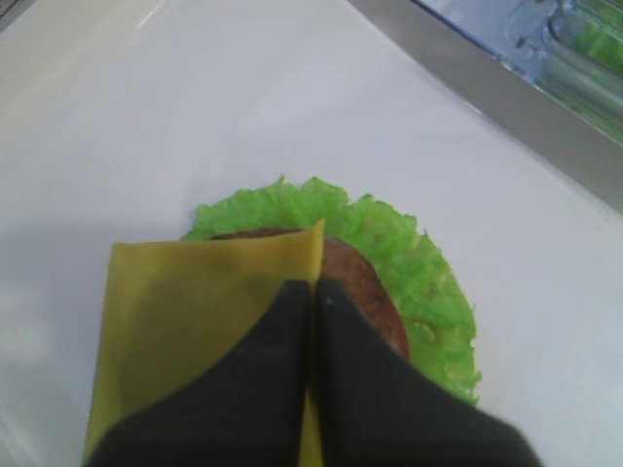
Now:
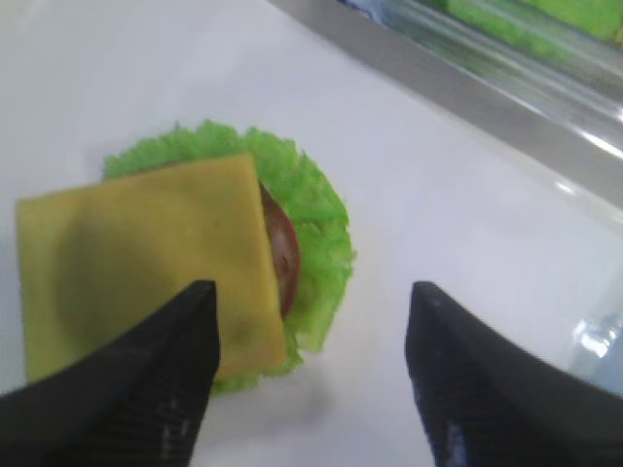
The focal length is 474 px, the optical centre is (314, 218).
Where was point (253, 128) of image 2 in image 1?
[368, 195]
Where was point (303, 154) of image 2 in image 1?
[424, 235]
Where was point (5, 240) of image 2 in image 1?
[77, 276]
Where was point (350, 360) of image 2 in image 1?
out of view
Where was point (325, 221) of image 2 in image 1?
[444, 325]
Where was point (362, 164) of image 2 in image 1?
[490, 253]
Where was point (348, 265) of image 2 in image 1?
[470, 390]
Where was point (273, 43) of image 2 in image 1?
[398, 97]
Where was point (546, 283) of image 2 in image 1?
out of view
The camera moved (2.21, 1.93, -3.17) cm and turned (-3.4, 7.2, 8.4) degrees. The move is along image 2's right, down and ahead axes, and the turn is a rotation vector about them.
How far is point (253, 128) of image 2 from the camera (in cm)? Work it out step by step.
Match in image 1: (368, 195)
Lens distortion: small
Without the rotation = (368, 195) rotated by (3.4, -7.2, -8.4) degrees = (303, 164)
Shift in x = 303 - 253 = 50 px
Pixels from centre = 303 - 314 = -11 px
Depth = (focal length · move right - pixels from centre · move ahead) / shift = (474 · 2.21 - (-11) · (-3.17)) / 50 = (1047.54 - 34.87) / 50 = 1012.67 / 50 = 20.3 cm
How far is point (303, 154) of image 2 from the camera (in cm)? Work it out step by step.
Match in image 1: (424, 235)
Lens distortion: small
Without the rotation = (424, 235) rotated by (3.4, -7.2, -8.4) degrees = (362, 195)
Shift in x = 362 - 303 = 59 px
Pixels from centre = 362 - 314 = 48 px
Depth = (focal length · move right - pixels from centre · move ahead) / shift = (474 · 2.21 - 48 · (-3.17)) / 59 = (1047.54 - (-152.16)) / 59 = 1199.7 / 59 = 20.3 cm
